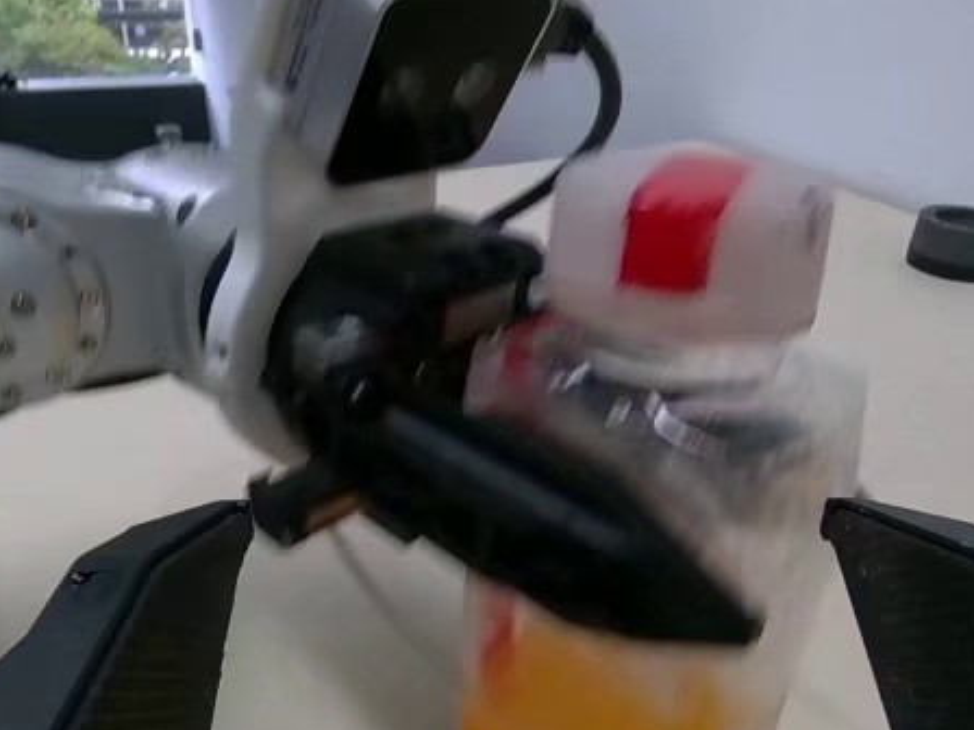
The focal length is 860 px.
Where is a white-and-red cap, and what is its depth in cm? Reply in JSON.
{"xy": [677, 244], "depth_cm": 11.6}
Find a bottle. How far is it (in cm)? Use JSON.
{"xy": [664, 396], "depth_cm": 12.6}
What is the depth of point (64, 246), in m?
0.203
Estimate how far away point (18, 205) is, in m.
0.199
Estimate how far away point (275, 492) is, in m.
0.164
